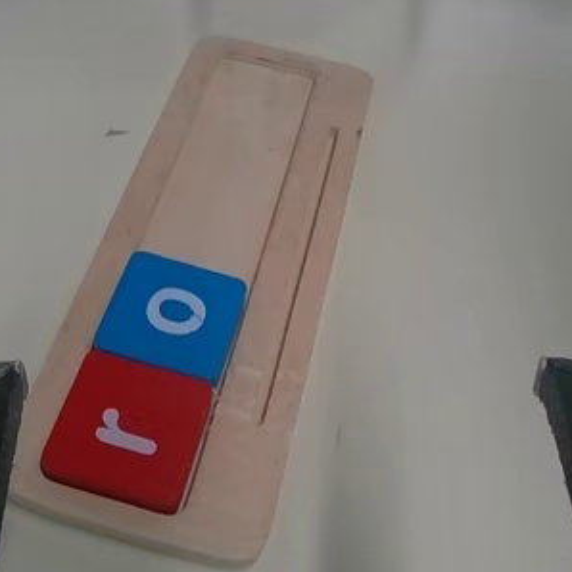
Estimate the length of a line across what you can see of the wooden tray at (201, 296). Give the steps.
Actual size ~ 5.4 cm
Edge pixels: (87, 270), (319, 323)
Size in pixels = sqrt((319 - 87)**2 + (323 - 270)**2) = 238 px
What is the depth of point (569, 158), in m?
0.220
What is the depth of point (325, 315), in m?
0.179
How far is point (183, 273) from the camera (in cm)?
16.8
